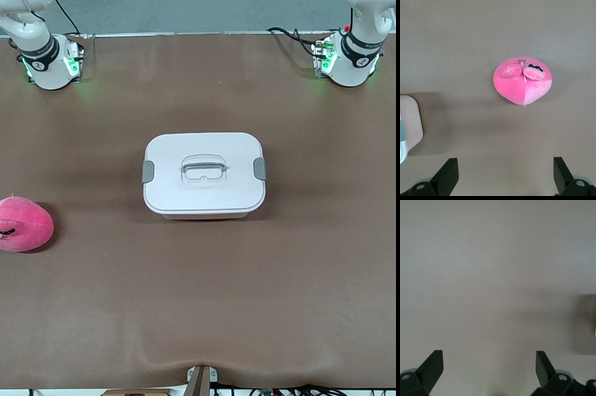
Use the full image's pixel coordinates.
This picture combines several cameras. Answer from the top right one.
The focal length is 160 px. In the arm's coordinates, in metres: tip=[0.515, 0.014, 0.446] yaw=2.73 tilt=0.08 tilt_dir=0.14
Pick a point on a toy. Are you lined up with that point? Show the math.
Toy: at (523, 81)
Spot straight below the gripper: (519, 103)
Error right in the picture ≈ 0.012 m
Error up in the picture ≈ 0.070 m
Picture right, in the arm's axes = (cos(yaw), sin(yaw)) = (cos(2.73), sin(2.73)) = (-0.916, 0.400)
Picture up, in the arm's axes = (-sin(yaw), cos(yaw)) = (-0.400, -0.916)
Move = error right × picture right + error up × picture up = 0.012 × (-0.916, 0.400) + 0.070 × (-0.400, -0.916) = (-0.039, -0.059) m
Target = tip + move = (0.515, 0.014) + (-0.039, -0.059) = (0.476, -0.045) m
Length of the move = √((-0.039)² + (-0.059)²) = 0.071 m
Lined up (within 0.02 m)? 0.071 ≥ 0.02, so no
